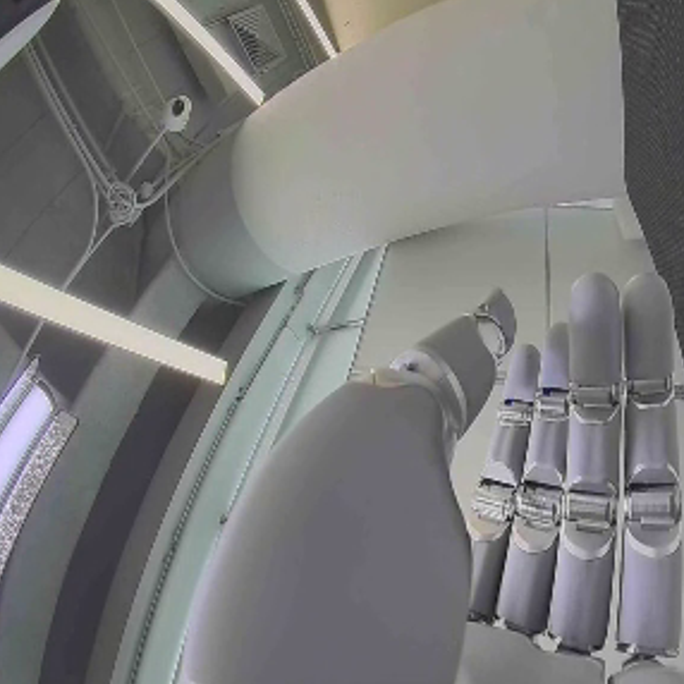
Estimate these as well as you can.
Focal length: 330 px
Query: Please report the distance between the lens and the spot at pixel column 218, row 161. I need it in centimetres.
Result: approx. 158.6cm
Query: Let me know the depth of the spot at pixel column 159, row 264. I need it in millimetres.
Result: approx. 1801mm
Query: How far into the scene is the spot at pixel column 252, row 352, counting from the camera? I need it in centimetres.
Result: approx. 162.1cm
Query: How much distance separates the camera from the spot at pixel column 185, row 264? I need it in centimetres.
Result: approx. 178.5cm
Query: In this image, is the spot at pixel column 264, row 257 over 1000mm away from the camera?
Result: yes
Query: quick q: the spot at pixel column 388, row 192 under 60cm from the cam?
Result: no
